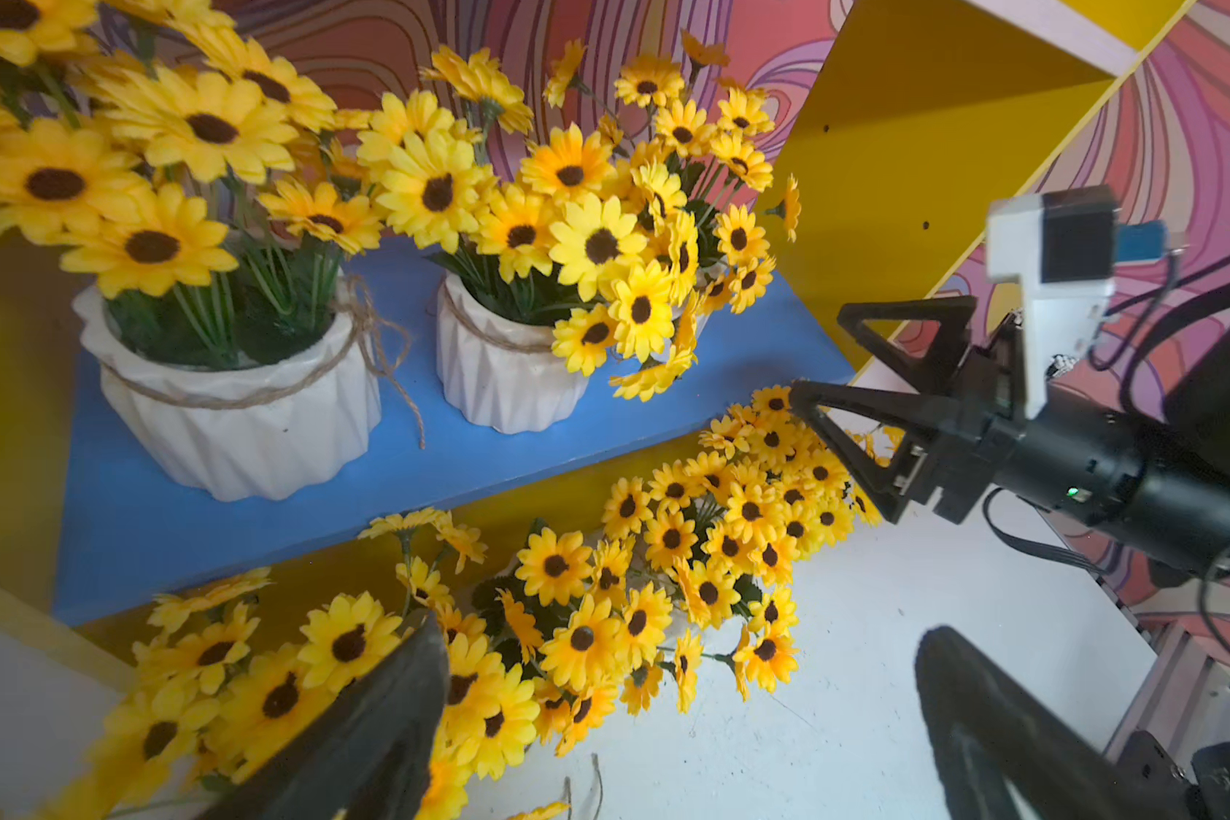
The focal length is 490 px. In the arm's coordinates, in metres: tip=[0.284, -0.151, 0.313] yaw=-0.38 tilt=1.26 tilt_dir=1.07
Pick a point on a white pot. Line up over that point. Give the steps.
White pot: at (513, 390)
Spot straight below the gripper: (540, 778)
Offset right in the image ≈ -0.050 m
Offset up in the image ≈ 0.148 m
Image right, in the arm's axes = (cos(yaw), sin(yaw)) = (cos(-0.38), sin(-0.38)) = (0.929, -0.371)
Image up, in the arm's axes = (-sin(yaw), cos(yaw)) = (0.371, 0.929)
Move = offset right × image right + offset up × image up = -0.050 × (0.929, -0.371) + 0.148 × (0.371, 0.929) = (0.008, 0.156) m
Target = tip + move = (0.284, -0.151) + (0.008, 0.156) = (0.292, 0.005) m
Length of the move = √(0.008² + 0.156²) = 0.156 m
Lined up before the move (within 0.02 m)? 0.156 ≥ 0.02, so no
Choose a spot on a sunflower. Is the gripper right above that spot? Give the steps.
Sunflower: at (557, 570)
Spot straight below the gripper: (540, 778)
Offset right in the image ≈ -0.008 m, after correcting for the viewing angle (in raw pixels, the point is right of the landing spot)
Offset up in the image ≈ 0.079 m
Image right, in the arm's axes = (cos(yaw), sin(yaw)) = (cos(-0.38), sin(-0.38)) = (0.929, -0.371)
Image up, in the arm's axes = (-sin(yaw), cos(yaw)) = (0.371, 0.929)
Move = offset right × image right + offset up × image up = -0.008 × (0.929, -0.371) + 0.079 × (0.371, 0.929) = (0.022, 0.076) m
Target = tip + move = (0.284, -0.151) + (0.022, 0.076) = (0.306, -0.075) m
Length of the move = √(0.022² + 0.076²) = 0.079 m
Lined up (within 0.02 m)? 0.079 ≥ 0.02, so no
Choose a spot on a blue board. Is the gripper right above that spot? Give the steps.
Blue board: at (148, 539)
Spot straight below the gripper: (540, 778)
Offset right in the image ≈ -0.176 m
Offset up in the image ≈ 0.068 m
Image right, in the arm's axes = (cos(yaw), sin(yaw)) = (cos(-0.38), sin(-0.38)) = (0.929, -0.371)
Image up, in the arm's axes = (-sin(yaw), cos(yaw)) = (0.371, 0.929)
Move = offset right × image right + offset up × image up = -0.176 × (0.929, -0.371) + 0.068 × (0.371, 0.929) = (-0.138, 0.128) m
Target = tip + move = (0.284, -0.151) + (-0.138, 0.128) = (0.146, -0.023) m
Length of the move = √((-0.138)² + 0.128²) = 0.188 m
Lined up (within 0.02 m)? 0.188 ≥ 0.02, so no
